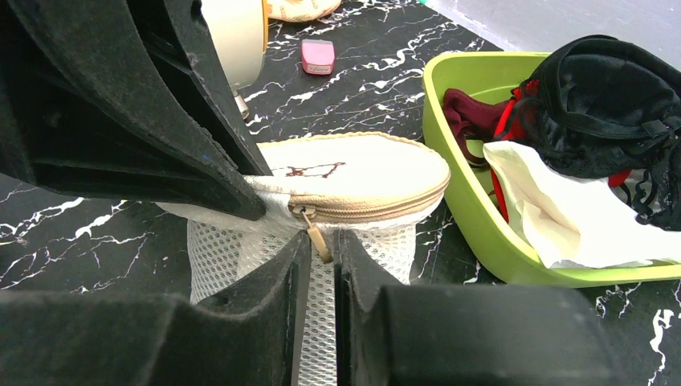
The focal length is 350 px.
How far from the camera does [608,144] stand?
33.1 centimetres

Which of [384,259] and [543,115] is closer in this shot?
[384,259]

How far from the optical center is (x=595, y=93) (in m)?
0.33

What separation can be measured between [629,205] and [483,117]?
16.8cm

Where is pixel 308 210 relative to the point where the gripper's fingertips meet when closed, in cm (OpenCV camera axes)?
(-0.4, -1.2, -1.1)

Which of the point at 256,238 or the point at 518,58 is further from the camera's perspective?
the point at 518,58

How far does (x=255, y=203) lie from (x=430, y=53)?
0.49 m

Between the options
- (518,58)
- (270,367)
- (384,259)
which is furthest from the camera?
(518,58)

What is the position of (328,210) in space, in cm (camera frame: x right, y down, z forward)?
(-0.5, 0.5, 13.9)

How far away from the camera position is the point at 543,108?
31.4cm

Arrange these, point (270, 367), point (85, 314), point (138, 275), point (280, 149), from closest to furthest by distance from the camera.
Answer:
point (85, 314)
point (270, 367)
point (280, 149)
point (138, 275)

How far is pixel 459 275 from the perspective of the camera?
31.2 centimetres

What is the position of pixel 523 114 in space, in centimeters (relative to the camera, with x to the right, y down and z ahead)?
(16.4, -7.4, 31.1)

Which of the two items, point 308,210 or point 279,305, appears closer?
point 279,305

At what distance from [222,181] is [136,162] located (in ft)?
0.09

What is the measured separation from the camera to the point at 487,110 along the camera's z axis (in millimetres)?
415

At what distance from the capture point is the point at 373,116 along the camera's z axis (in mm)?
428

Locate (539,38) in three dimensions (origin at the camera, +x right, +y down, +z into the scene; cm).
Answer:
(31.9, -25.4, 55.4)

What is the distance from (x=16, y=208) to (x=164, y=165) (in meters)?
0.28

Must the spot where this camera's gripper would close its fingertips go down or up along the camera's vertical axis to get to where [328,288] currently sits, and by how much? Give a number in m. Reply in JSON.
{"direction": "down", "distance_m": 0.025}

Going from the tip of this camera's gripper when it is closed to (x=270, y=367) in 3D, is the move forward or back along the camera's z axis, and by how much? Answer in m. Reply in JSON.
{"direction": "back", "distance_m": 0.074}

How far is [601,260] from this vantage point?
21.5cm

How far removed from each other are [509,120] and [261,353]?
12.08 inches

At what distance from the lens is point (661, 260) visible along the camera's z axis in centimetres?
24.3

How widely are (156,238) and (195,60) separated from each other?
0.784 ft

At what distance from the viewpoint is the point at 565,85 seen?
30.8cm

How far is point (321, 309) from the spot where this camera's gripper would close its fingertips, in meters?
0.04
